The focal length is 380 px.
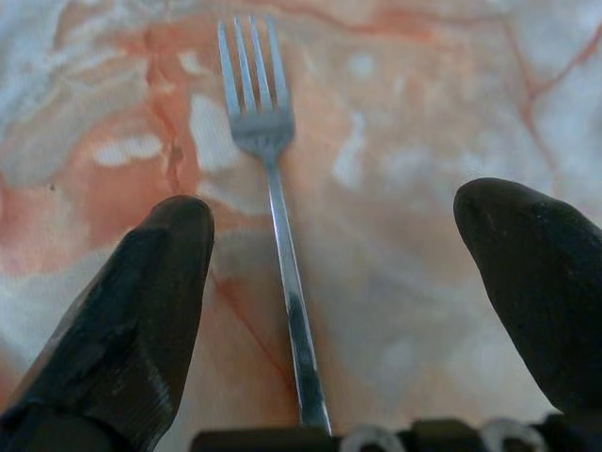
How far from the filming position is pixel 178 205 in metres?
0.092

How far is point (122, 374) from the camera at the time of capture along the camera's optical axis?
0.075m

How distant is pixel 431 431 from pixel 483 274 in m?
0.041

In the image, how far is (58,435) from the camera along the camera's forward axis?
0.070m

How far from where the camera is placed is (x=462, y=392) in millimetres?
101

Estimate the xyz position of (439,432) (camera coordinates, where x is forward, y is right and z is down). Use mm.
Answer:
(68, 26, 40)

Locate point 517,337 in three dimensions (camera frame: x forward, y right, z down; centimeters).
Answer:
(8.2, 4.9, 2.6)

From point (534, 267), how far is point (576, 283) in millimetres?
11

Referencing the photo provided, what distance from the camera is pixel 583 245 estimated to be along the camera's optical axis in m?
0.064

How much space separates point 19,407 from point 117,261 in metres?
0.033

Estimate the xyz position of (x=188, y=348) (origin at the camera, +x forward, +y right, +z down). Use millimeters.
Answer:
(75, -22, 26)

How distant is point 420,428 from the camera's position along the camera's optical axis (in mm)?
72

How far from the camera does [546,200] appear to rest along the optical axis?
0.262 ft

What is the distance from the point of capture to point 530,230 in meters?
0.075

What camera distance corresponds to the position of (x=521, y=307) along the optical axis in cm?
7.9
